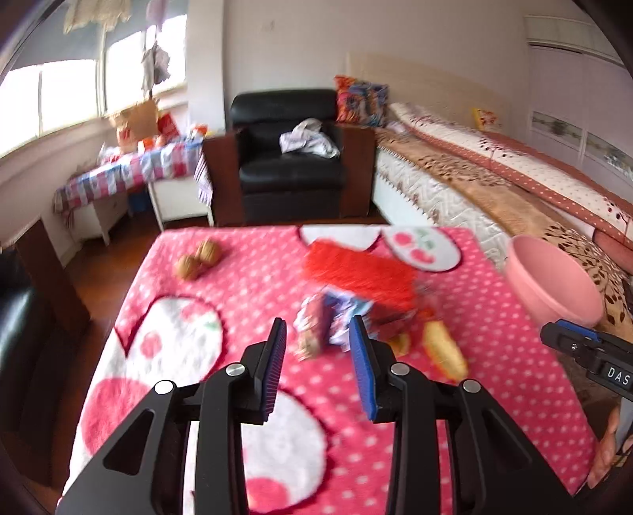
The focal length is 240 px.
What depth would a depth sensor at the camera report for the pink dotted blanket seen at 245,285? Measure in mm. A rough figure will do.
Around 271mm
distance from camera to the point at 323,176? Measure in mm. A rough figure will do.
Around 1210mm
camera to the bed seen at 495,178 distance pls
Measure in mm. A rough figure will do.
Around 659mm
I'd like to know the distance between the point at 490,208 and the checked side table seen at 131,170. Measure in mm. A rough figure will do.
Around 1649mm
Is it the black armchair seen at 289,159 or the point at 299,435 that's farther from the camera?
The black armchair seen at 289,159
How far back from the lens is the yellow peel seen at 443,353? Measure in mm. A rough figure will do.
Around 189mm
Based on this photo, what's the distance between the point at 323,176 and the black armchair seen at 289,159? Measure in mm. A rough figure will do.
Around 212mm
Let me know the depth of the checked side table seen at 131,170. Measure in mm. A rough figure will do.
Around 1016mm
